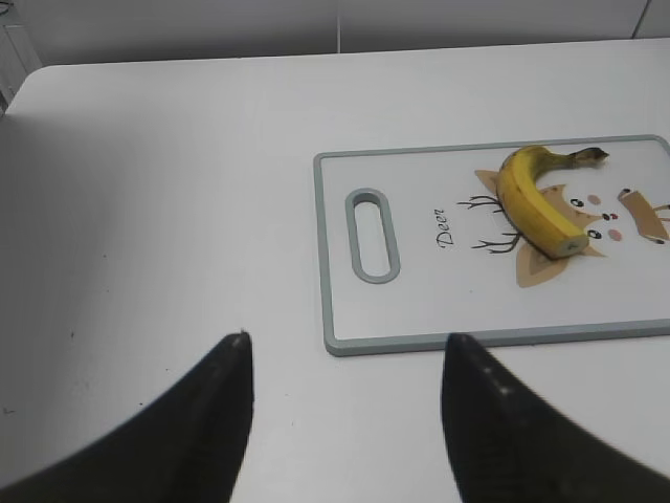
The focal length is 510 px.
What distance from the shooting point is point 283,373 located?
1.248ft

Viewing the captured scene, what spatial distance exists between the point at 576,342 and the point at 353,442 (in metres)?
0.188

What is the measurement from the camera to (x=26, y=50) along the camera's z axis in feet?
2.249

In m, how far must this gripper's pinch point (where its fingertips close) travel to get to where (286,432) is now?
0.256

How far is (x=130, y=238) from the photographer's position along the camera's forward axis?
1.545 feet

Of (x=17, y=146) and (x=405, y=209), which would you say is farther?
(x=17, y=146)

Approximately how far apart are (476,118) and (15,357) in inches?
19.54

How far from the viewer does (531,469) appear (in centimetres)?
6.9

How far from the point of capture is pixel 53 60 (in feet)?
2.299

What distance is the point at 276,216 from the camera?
486 mm

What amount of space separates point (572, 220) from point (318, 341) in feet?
0.842

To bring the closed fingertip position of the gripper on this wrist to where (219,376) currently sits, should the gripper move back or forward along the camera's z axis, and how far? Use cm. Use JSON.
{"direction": "back", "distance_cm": 2.5}

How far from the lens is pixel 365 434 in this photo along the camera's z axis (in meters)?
0.350

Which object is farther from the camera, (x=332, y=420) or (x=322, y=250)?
(x=322, y=250)

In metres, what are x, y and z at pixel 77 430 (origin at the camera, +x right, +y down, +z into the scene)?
(-0.178, 0.133, 0.356)

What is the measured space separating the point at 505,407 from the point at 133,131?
57.4 centimetres

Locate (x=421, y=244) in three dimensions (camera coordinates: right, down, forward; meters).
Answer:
(0.074, 0.008, 0.453)

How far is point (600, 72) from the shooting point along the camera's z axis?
638 millimetres

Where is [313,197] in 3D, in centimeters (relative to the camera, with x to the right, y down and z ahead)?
(-2.4, -3.7, 50.2)

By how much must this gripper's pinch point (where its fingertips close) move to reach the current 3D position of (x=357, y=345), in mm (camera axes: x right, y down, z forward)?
(13, 50, 267)

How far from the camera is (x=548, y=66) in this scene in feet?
2.135

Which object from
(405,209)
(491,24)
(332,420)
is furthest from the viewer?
(491,24)

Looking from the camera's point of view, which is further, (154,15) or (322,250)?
(154,15)

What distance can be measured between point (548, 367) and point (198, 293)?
280mm

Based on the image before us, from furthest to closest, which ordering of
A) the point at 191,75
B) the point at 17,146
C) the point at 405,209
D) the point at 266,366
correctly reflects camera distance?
the point at 191,75, the point at 17,146, the point at 405,209, the point at 266,366

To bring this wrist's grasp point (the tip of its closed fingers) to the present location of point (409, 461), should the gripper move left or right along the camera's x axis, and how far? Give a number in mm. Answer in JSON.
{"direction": "right", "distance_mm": 45}

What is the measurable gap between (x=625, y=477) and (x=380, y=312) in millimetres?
343
